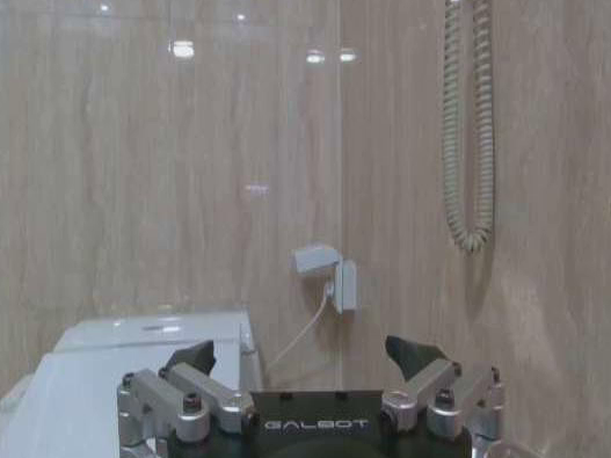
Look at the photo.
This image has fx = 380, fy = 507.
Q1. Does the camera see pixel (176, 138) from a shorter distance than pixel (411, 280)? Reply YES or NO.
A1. NO

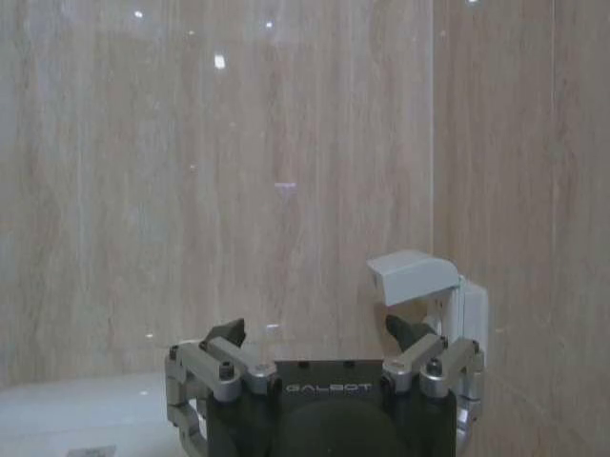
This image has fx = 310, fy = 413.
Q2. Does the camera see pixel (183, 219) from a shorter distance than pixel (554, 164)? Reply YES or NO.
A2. NO

